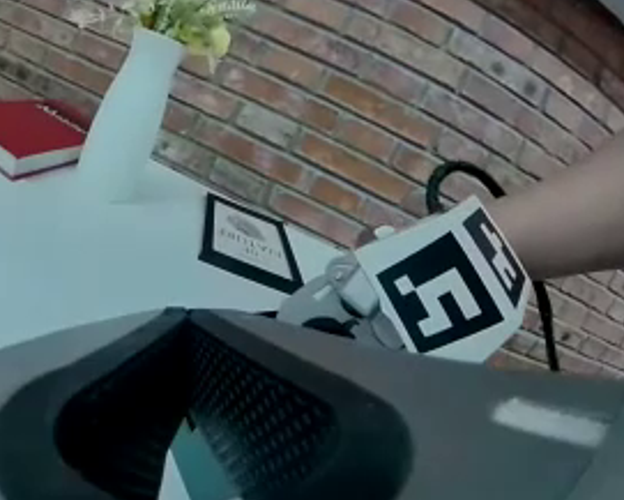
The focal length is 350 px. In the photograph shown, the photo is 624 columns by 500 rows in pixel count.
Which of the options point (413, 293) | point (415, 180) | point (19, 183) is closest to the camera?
point (413, 293)

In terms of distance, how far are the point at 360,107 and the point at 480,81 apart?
0.240 m

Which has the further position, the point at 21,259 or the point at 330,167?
the point at 330,167

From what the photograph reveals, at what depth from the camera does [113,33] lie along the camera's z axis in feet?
1.621

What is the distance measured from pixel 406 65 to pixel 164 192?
484mm

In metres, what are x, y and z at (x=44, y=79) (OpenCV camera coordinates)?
(-0.534, -0.333, 0.509)

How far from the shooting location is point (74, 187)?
1.256 feet

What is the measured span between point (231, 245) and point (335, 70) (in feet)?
1.185

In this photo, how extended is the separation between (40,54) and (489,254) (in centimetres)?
79.6

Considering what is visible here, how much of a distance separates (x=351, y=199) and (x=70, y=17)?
67.6cm

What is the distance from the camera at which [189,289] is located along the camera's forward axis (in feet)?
1.230

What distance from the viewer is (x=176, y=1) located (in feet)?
0.984

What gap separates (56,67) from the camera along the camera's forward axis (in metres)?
0.503

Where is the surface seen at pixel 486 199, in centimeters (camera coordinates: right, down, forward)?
(35.2, -8.4, 72.5)

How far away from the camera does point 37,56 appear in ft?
1.587

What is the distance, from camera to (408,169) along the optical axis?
68.2 cm

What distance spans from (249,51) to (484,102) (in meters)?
0.455

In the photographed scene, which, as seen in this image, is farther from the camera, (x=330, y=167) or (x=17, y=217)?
(x=330, y=167)

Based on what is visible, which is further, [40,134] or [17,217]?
[40,134]

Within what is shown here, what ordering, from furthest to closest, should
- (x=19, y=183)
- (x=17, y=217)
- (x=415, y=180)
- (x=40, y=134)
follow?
(x=415, y=180)
(x=40, y=134)
(x=19, y=183)
(x=17, y=217)

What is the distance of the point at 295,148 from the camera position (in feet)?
2.094

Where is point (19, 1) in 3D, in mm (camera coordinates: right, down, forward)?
(-583, -502, 420)

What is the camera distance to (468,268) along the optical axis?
0.187 metres
